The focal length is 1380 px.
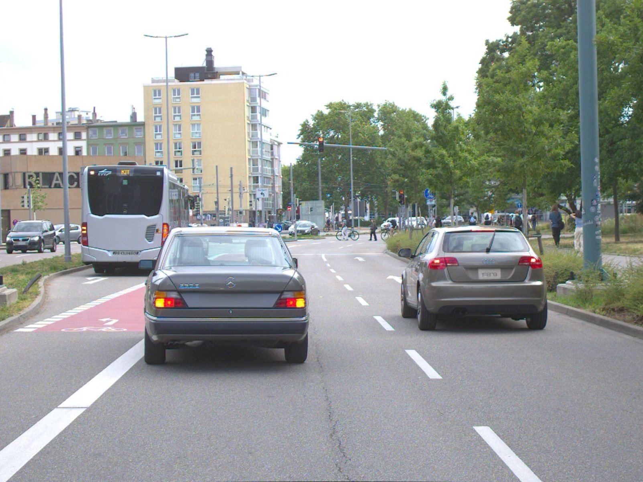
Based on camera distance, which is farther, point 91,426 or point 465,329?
point 465,329

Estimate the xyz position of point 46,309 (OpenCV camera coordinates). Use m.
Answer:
(-4.41, 1.09, 22.03)

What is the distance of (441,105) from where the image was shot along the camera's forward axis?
148 feet

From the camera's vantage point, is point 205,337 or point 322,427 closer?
point 322,427

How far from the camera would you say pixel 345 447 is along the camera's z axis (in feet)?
30.1

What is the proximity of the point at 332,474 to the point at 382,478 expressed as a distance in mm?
316

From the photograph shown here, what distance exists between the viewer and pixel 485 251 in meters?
17.8

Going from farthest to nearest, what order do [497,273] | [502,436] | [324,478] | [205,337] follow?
1. [497,273]
2. [205,337]
3. [502,436]
4. [324,478]

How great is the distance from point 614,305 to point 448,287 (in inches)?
222

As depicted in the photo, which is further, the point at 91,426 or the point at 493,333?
the point at 493,333

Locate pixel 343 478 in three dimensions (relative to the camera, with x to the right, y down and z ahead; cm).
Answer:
(13, 139, 814)

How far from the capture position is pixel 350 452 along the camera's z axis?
8.91 meters

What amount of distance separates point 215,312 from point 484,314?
5905 mm

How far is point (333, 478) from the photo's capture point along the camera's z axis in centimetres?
810

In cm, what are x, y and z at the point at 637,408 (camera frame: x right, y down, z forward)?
(252, 133, 1098)

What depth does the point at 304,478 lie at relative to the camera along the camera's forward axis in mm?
8094

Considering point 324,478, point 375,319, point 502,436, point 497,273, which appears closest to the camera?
point 324,478

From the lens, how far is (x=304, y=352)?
1403 cm

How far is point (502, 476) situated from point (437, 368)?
5864 millimetres

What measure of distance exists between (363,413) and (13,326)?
8.76 metres

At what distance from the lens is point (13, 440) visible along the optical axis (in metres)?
9.38

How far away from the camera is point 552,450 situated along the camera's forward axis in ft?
29.6

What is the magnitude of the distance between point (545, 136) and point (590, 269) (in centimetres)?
513
